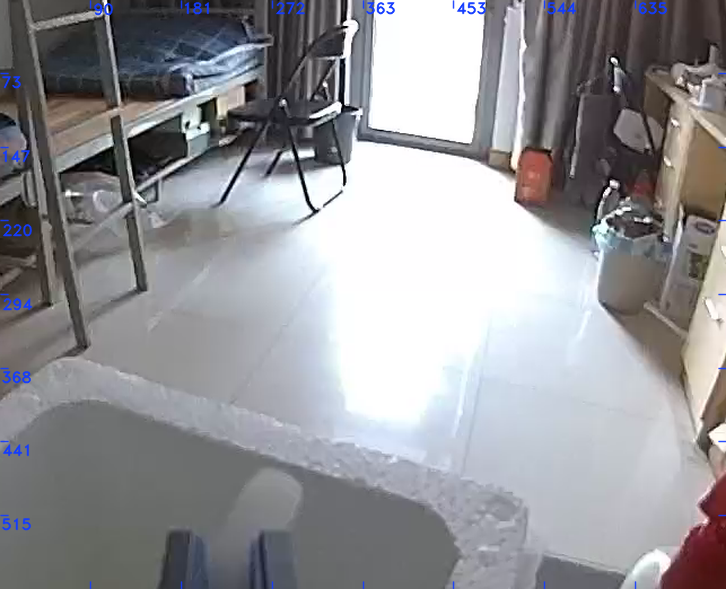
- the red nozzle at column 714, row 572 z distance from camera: 0.2 m
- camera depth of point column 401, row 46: 3.6 m
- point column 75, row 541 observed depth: 0.2 m
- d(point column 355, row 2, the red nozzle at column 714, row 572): 3.7 m
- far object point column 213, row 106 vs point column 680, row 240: point column 213, row 106
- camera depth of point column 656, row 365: 2.1 m
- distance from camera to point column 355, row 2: 3.5 m
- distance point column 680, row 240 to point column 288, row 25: 2.2 m
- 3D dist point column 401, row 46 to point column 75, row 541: 3.7 m
